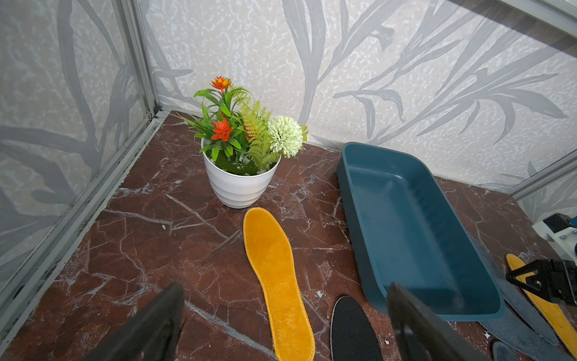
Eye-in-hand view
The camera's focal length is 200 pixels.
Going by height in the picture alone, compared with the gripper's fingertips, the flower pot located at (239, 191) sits higher.
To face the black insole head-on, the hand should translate 10.0cm to the right and 25.0cm down.
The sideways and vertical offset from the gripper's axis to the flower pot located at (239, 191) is 7.6cm to the left and 7.3cm down.
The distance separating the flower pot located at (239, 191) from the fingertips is 24.1cm.
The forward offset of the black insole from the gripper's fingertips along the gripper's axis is 10.9cm.
